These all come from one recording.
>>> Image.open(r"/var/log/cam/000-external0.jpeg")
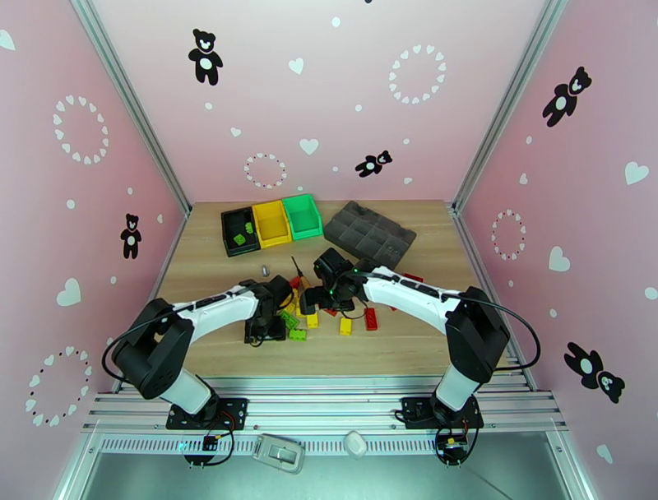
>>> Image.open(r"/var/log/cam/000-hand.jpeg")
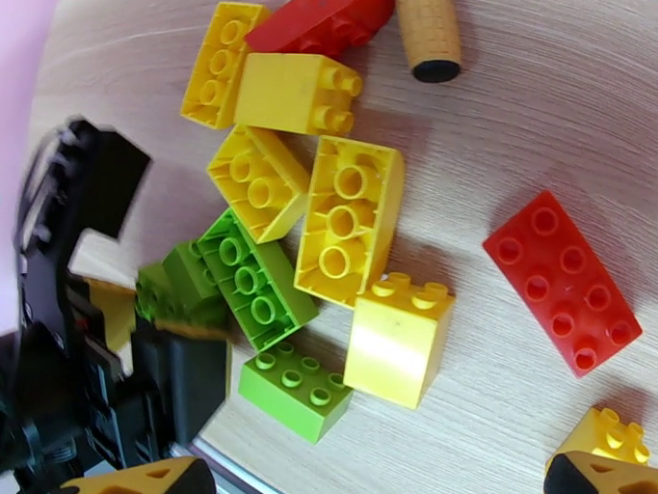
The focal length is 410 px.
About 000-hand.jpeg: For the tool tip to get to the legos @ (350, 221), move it 0.5 inches left, 1.3 inches up and 3.8 inches forward.
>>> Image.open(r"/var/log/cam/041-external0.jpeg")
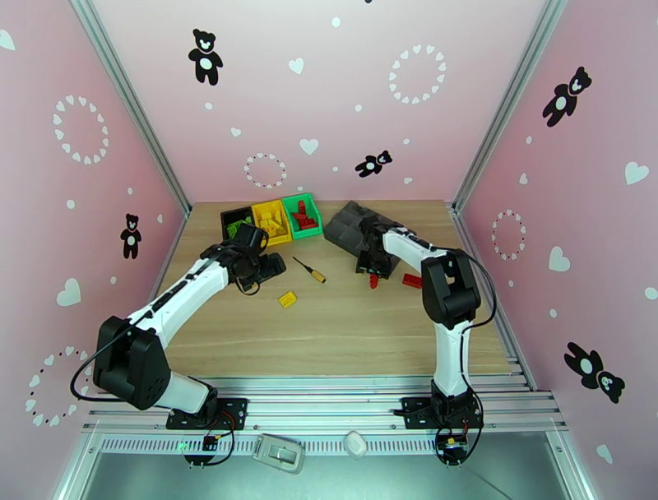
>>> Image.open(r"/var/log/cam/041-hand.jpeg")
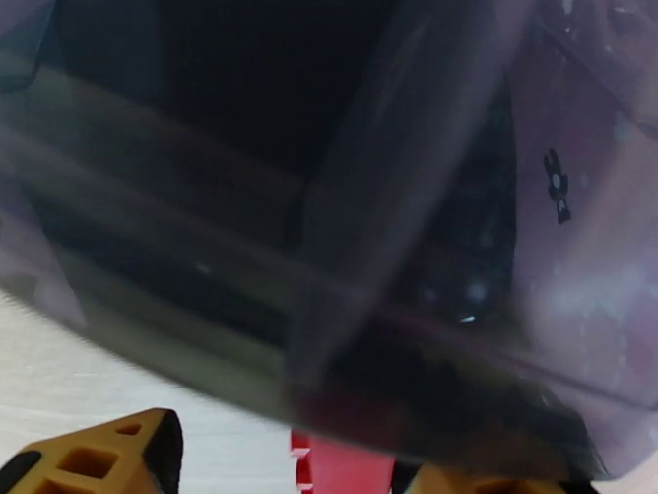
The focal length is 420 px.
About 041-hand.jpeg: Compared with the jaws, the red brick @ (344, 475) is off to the right.
